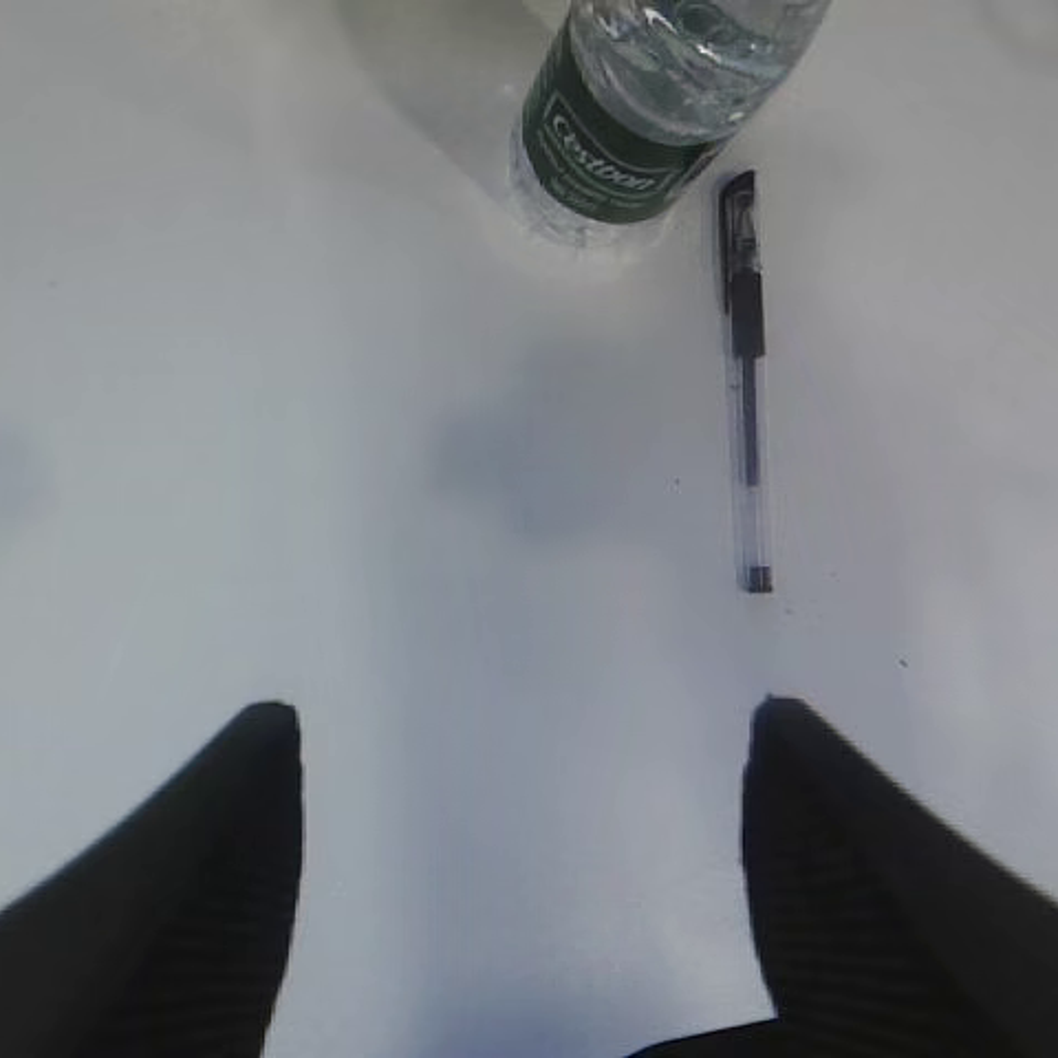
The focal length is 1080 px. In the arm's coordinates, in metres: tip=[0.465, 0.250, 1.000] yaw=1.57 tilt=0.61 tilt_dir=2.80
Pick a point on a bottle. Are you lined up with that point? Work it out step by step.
Bottle: pixel (660, 100)
Going straight down, the gripper lands at: (345, 733)
Gap right in the image ≈ 0.067 m
Gap up in the image ≈ 0.167 m
Image right, in the arm's axes = (cos(yaw), sin(yaw)) = (cos(1.57), sin(1.57)) = (0.001, 1.000)
Image up, in the arm's axes = (-sin(yaw), cos(yaw)) = (-1.000, 0.001)
Move = gap right * image right + gap up * image up = 0.067 * (0.001, 1.000) + 0.167 * (-1.000, 0.001) = (-0.167, 0.067) m
New position = tip + move = (0.465, 0.250) + (-0.167, 0.067) = (0.298, 0.317) m
Length of the move = sqrt((-0.167)^2 + 0.067^2) = 0.180 m
Lined up (within 0.02 m)? 0.180 >= 0.02, so no
